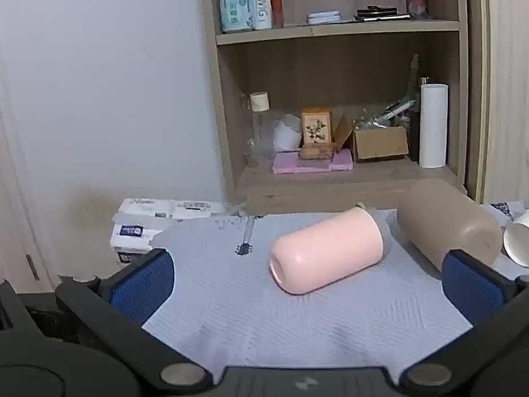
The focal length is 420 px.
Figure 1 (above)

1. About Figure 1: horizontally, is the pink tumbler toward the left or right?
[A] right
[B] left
[A]
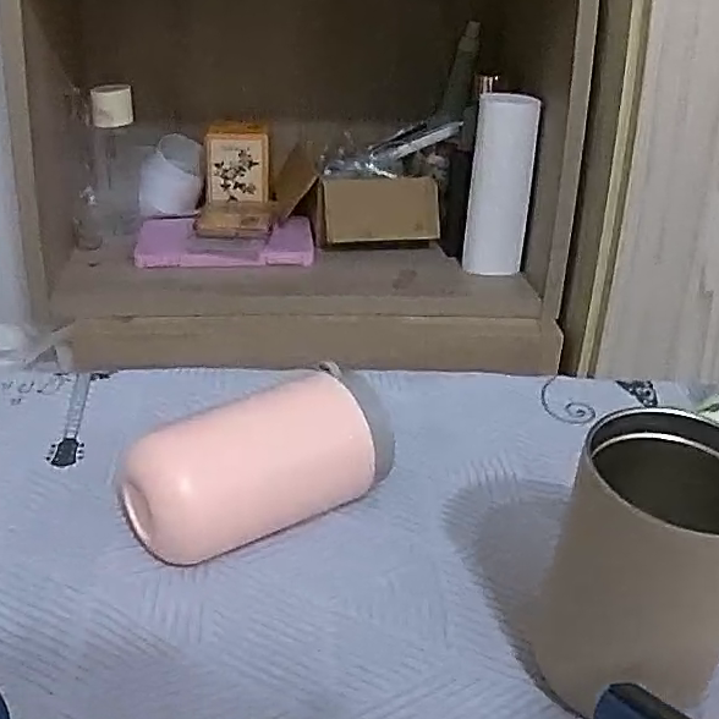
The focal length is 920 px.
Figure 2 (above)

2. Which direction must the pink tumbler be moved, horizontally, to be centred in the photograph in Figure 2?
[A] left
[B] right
[B]
